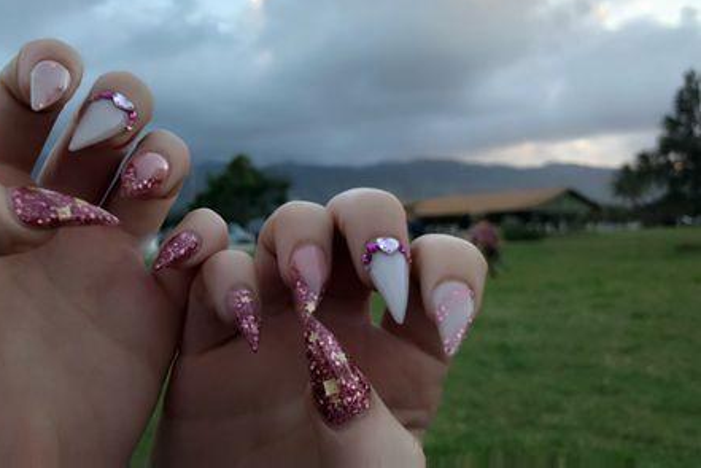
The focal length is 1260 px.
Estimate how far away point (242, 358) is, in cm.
33.3
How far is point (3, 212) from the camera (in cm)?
27.9
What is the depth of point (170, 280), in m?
0.338
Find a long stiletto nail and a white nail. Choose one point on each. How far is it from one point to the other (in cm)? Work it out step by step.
Long stiletto nail: pixel (56, 209), depth ≈ 29.0 cm
White nail: pixel (391, 280), depth ≈ 30.2 cm
Difference in the image plane ≈ 8.0 cm
Depth difference = 30.2 - 29.0 = 1.2 cm
Total distance = √(difference in the image plane² + depth difference²) = √(8.0² + 1.2²) = 8.1 cm
